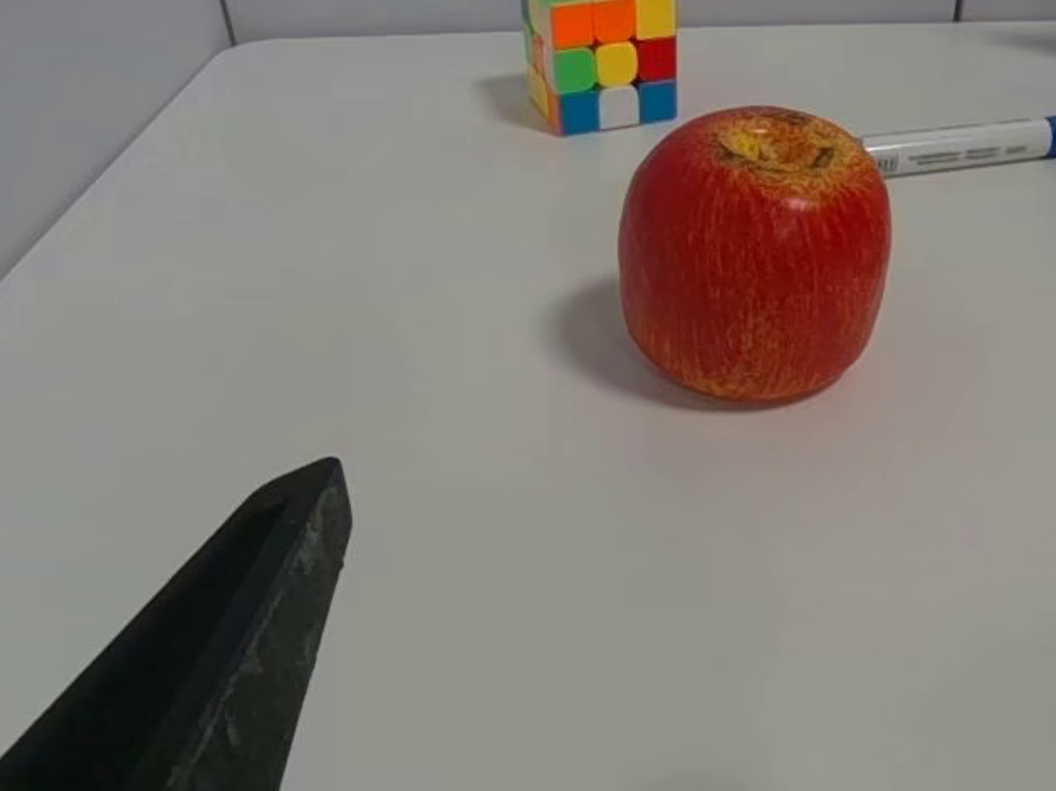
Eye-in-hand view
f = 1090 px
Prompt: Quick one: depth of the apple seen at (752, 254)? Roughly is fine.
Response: 29 cm

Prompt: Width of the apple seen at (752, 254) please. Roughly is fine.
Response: 8 cm

